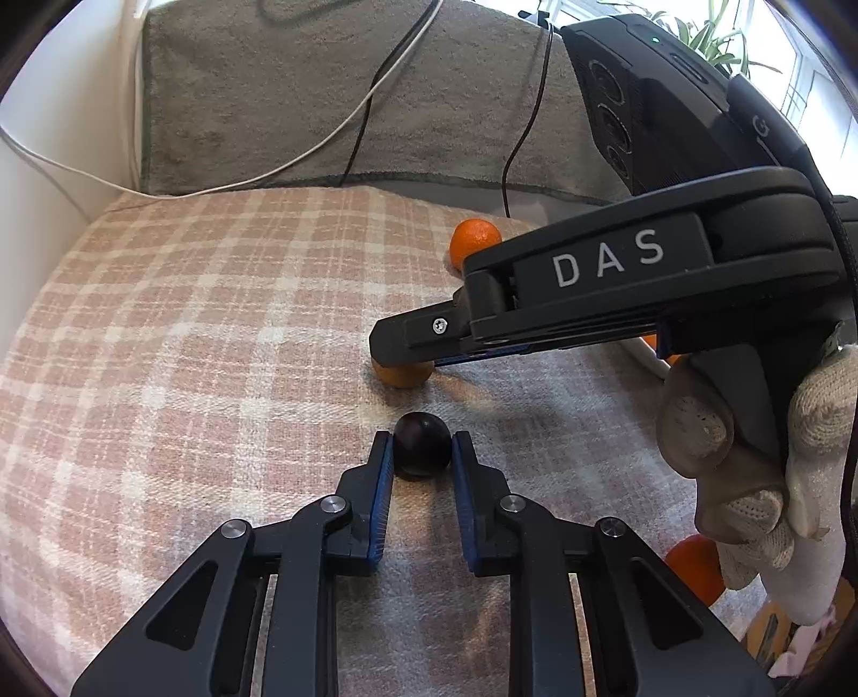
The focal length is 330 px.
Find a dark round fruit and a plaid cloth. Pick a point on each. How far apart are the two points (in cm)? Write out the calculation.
Dark round fruit: at (422, 446), depth ≈ 11.2 cm
Plaid cloth: at (215, 332), depth ≈ 13.5 cm
Offset across the image ≈ 10.8 cm
Depth offset = 13.5 - 11.2 = 2.3 cm
Distance = √(offset across the image² + depth offset²) = √(10.8² + 2.3²) = 11.0 cm
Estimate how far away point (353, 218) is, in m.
0.218
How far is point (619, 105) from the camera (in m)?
0.071
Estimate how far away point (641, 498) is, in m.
0.129
